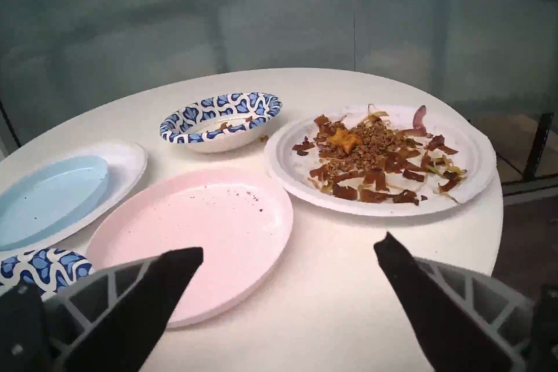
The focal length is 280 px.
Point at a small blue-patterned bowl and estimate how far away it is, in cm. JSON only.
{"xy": [226, 110], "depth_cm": 48.3}
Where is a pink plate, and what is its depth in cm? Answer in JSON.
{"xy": [234, 214], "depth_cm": 27.5}
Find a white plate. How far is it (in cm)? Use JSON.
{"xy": [463, 136], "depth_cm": 32.6}
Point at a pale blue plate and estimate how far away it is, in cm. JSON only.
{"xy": [49, 200], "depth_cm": 33.0}
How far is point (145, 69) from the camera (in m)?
0.896
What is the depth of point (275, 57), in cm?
89.6
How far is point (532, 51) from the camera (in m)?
0.890
